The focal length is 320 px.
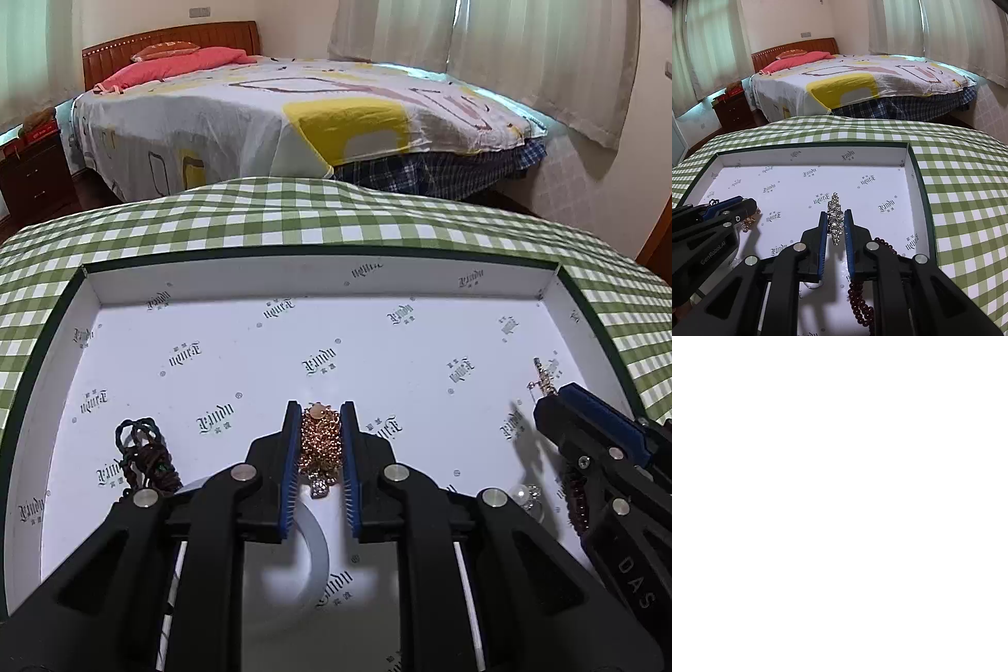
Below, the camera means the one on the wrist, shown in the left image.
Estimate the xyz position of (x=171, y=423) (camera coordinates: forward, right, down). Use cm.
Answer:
(13.1, -7.7, 4.1)

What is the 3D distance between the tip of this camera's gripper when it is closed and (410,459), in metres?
0.05

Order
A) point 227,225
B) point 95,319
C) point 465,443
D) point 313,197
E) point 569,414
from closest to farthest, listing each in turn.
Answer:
point 569,414 → point 465,443 → point 95,319 → point 227,225 → point 313,197

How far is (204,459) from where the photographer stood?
4.84 inches

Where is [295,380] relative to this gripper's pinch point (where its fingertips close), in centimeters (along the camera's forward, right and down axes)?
(2.2, -1.3, -1.2)

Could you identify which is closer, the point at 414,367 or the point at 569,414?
the point at 569,414

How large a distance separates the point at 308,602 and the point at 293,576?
13 millimetres

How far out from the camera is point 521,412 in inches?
5.95

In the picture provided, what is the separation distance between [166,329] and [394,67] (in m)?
1.83

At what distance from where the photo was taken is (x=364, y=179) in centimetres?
40.9

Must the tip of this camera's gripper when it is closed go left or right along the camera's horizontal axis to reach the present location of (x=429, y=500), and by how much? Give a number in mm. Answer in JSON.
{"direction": "right", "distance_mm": 29}

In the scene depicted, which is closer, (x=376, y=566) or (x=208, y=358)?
(x=376, y=566)

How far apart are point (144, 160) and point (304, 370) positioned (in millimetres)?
713

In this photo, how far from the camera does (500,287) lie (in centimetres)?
20.1

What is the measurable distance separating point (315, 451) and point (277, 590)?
0.06 metres

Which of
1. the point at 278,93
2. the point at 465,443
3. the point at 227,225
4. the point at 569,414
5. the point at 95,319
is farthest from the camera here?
the point at 278,93

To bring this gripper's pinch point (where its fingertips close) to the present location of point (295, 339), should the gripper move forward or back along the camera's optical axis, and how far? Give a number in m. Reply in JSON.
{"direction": "forward", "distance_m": 0.038}

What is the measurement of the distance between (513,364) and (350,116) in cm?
34.1

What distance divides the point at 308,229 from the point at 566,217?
1605 mm

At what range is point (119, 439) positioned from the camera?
114 mm

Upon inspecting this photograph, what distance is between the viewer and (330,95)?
0.36 meters

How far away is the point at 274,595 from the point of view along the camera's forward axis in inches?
3.55

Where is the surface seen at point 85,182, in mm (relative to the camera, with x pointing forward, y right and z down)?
(1361, -1568, -970)

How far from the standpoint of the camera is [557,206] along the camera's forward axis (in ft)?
3.93

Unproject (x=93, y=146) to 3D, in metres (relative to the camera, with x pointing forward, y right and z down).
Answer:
(0.879, -1.034, -0.821)

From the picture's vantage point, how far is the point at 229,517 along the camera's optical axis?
0.197 ft

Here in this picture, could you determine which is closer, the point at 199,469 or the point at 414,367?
the point at 199,469
